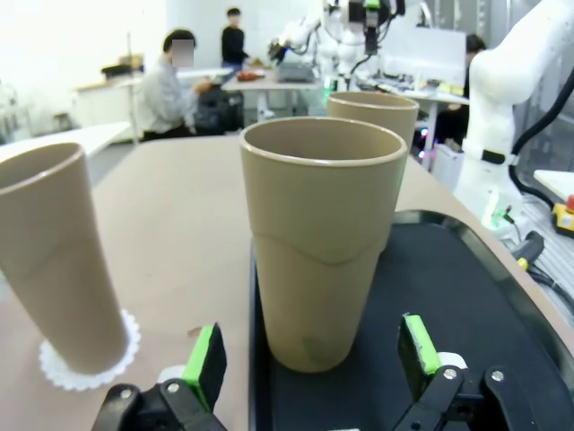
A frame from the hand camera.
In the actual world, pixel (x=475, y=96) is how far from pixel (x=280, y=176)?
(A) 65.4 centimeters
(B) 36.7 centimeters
(A) 65.4 centimeters
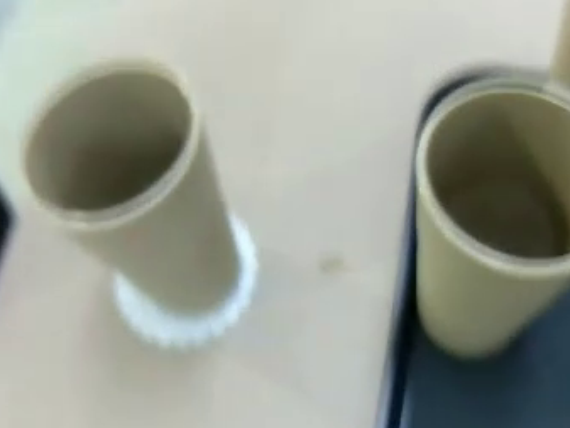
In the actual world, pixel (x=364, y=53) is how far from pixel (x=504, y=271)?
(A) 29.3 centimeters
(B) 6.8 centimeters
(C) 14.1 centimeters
(A) 29.3 centimeters
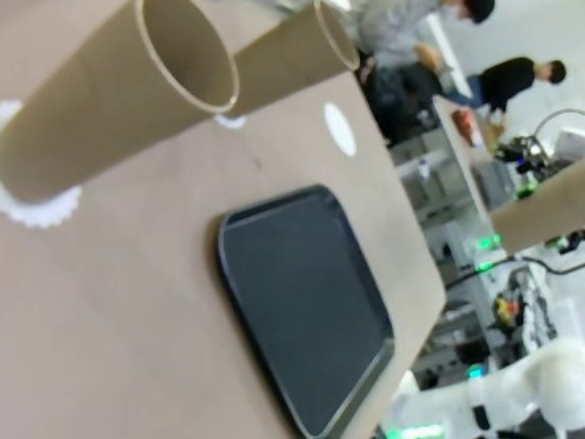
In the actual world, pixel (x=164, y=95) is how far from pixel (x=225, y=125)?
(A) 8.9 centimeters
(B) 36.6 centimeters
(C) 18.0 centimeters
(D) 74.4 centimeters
(B) 36.6 centimeters
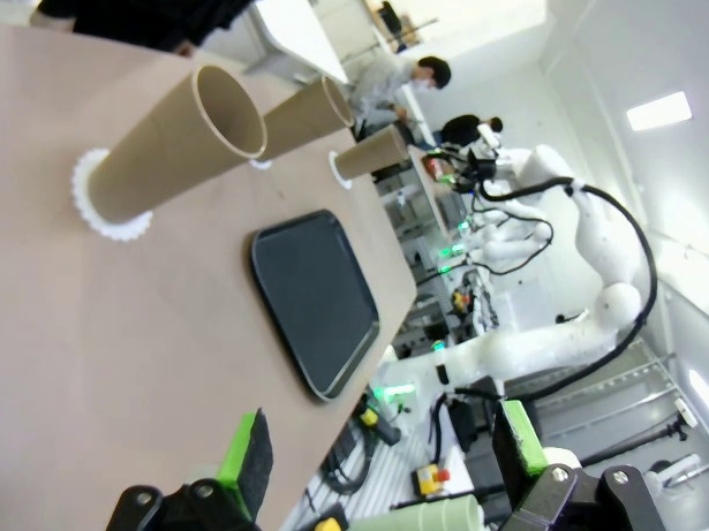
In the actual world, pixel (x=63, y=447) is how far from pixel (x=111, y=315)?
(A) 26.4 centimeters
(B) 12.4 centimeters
(B) 12.4 centimeters
